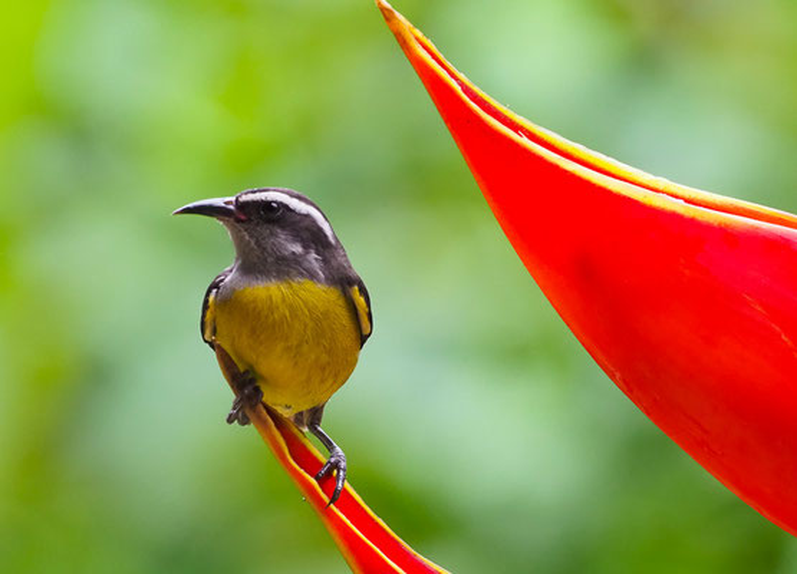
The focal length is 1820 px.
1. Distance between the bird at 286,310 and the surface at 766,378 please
11.8 centimeters
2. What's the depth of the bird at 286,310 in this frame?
38.5 centimeters
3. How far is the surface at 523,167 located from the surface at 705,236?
3.4 centimeters
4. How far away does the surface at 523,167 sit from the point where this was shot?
29.2 centimeters
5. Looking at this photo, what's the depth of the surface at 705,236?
30.0 centimeters
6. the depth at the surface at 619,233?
29.8 centimeters
